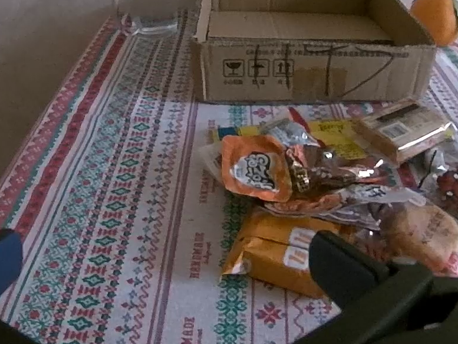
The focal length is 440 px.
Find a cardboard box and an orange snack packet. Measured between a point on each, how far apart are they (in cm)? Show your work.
Cardboard box: pixel (333, 53), depth ≈ 39.7 cm
Orange snack packet: pixel (254, 168), depth ≈ 32.7 cm
Difference in the image plane ≈ 13.9 cm
Depth difference = 39.7 - 32.7 = 7.0 cm
Distance = √(difference in the image plane² + depth difference²) = √(13.9² + 7.0²) = 15.6 cm
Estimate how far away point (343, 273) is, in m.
0.104
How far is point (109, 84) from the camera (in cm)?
50.6
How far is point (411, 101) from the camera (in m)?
0.375
